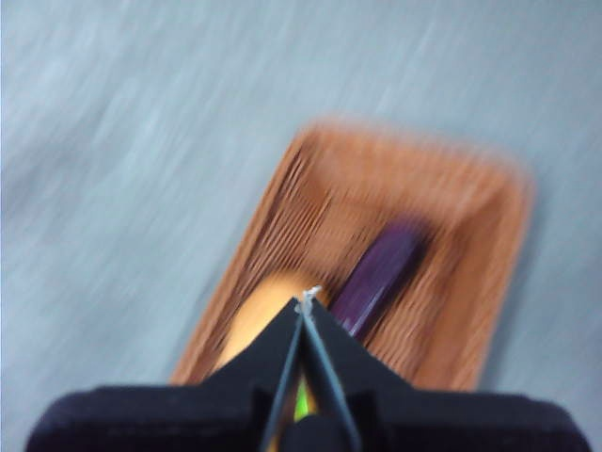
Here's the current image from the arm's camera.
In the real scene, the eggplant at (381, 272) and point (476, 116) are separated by 7.7 in, point to point.
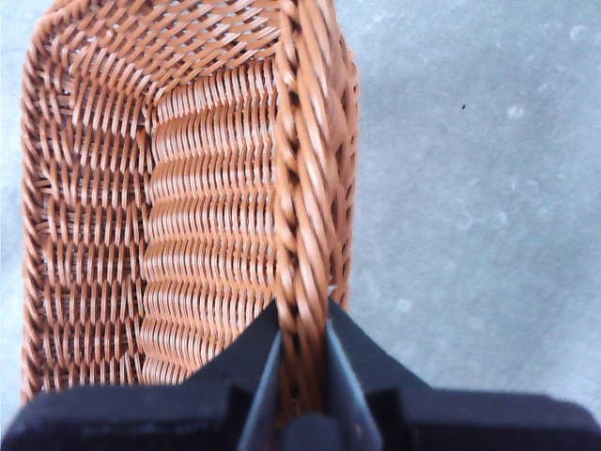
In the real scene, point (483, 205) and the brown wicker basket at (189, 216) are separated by 9.2 in, point to point.
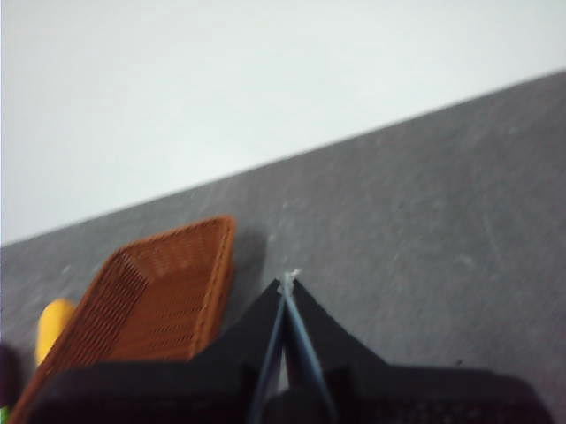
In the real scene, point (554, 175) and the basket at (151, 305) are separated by 20.6 in, point to point.
